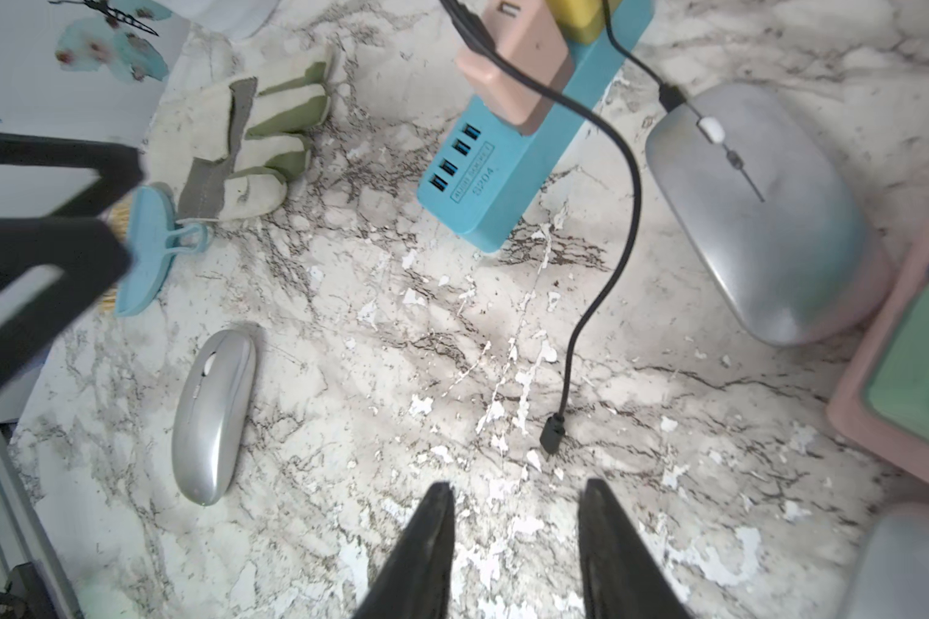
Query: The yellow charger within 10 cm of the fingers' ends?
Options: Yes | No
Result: No
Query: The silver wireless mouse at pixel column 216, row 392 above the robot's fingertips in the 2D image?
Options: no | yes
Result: yes
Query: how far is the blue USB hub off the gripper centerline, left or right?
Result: Left by 1.1 cm
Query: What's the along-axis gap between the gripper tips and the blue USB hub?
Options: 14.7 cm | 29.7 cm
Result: 14.7 cm
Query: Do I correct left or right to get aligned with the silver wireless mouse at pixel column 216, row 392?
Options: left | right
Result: left
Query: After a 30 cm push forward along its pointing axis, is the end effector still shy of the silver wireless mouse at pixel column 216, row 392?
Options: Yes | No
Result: No
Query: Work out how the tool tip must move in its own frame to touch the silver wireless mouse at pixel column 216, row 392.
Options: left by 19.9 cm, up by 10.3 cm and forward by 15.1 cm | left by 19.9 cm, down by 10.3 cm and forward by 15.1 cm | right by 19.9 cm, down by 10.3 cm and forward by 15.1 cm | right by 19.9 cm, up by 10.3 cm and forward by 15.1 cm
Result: left by 19.9 cm, down by 10.3 cm and forward by 15.1 cm
